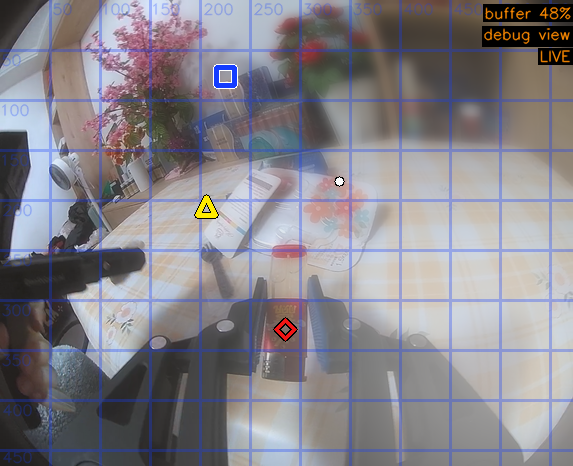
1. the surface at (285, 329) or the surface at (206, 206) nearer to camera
surface at (285, 329)
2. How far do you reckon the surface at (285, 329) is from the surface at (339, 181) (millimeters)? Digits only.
182
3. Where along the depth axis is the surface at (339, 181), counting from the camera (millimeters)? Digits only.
240
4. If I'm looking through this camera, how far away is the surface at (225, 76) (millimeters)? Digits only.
827
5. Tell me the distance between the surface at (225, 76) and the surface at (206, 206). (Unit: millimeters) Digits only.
806
